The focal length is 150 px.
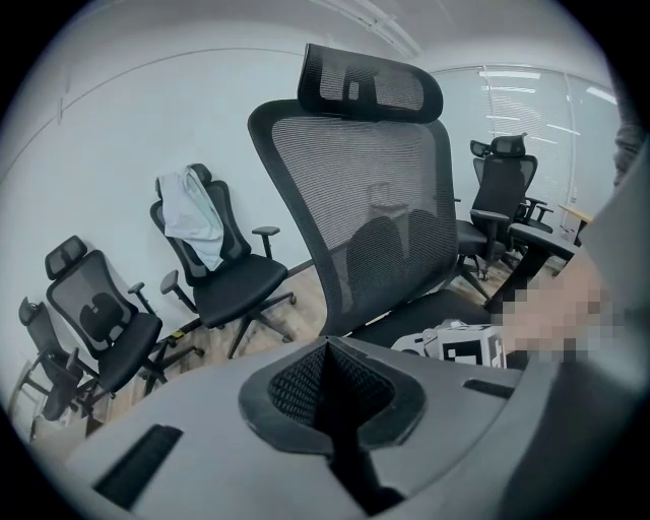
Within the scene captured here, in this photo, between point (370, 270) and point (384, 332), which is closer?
point (370, 270)

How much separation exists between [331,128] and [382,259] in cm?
28.8

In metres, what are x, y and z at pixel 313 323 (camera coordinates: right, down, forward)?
(-0.075, 0.402, 0.988)

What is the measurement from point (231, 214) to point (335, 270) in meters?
0.966

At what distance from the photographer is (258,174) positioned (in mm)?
1005

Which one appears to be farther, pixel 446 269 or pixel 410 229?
pixel 446 269

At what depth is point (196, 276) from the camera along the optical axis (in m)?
0.808

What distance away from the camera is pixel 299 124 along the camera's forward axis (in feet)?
0.718

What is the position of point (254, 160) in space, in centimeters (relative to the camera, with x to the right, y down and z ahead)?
(-51.8, -75.9, 95.3)

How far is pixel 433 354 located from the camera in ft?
0.532

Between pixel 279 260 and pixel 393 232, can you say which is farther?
pixel 279 260

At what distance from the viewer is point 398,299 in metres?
0.388

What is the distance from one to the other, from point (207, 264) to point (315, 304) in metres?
0.785

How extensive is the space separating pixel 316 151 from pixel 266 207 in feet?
3.331

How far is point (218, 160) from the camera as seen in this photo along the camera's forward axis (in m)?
0.809

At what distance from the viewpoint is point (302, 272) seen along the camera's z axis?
4.882 ft

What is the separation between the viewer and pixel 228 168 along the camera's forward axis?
2.834ft
